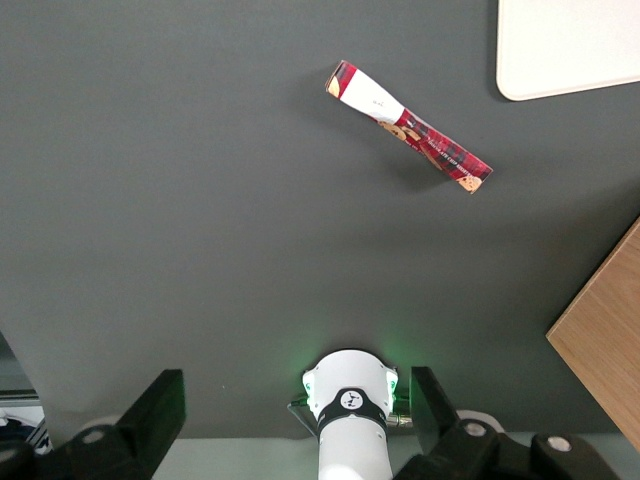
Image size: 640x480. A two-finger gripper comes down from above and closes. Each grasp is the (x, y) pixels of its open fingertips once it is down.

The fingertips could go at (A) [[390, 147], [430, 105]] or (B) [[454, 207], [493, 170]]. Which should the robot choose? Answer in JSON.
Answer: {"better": "A", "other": "slips"}

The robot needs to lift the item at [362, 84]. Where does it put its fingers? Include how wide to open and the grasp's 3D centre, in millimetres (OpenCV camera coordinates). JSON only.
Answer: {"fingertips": [[398, 142], [421, 110]], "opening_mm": 48, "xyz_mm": [111, -152, 496]}

